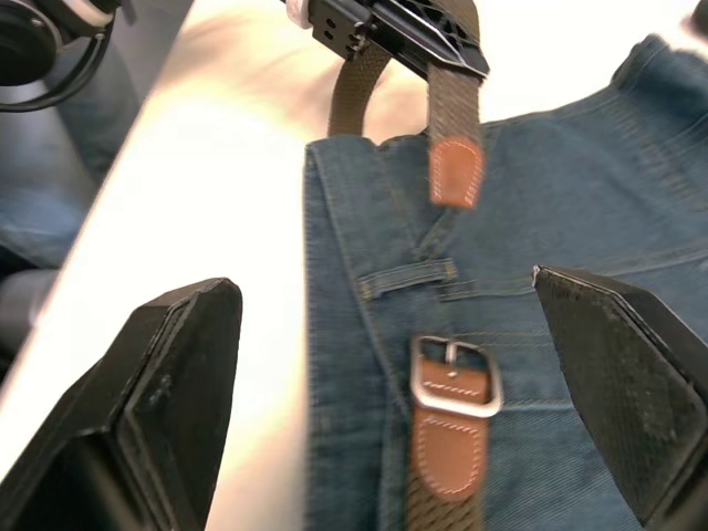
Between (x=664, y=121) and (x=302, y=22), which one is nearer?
(x=302, y=22)

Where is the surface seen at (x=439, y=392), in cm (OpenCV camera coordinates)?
(3.7, 5.7, 18.9)

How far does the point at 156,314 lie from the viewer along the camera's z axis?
7.2cm

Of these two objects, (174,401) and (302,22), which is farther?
(302,22)

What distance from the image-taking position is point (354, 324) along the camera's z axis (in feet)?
0.723

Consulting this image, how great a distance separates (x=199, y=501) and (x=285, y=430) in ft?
0.449

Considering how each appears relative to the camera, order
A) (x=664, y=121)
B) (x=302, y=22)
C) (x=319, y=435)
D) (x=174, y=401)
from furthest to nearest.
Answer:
1. (x=664, y=121)
2. (x=302, y=22)
3. (x=319, y=435)
4. (x=174, y=401)

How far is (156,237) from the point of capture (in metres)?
0.268

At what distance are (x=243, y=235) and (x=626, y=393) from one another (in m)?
0.232

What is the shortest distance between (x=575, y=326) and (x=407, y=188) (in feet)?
0.664

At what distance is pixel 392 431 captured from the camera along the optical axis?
0.607ft

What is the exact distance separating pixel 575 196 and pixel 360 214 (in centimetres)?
14.8

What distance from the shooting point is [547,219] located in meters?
0.275

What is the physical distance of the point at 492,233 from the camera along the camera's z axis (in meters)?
0.264

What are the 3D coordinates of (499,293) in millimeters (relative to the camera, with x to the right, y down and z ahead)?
(79, 18, 237)

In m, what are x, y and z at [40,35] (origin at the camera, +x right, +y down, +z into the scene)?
(-0.184, -0.132, 0.251)

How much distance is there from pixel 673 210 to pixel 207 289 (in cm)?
31.4

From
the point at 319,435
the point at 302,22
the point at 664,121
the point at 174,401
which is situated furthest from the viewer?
the point at 664,121

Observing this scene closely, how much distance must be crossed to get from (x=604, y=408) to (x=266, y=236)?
22.0 cm

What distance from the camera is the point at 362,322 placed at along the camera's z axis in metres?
0.221

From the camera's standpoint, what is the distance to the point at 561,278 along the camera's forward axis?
0.091 meters

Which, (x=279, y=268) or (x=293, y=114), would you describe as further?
(x=293, y=114)

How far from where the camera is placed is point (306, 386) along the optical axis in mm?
213
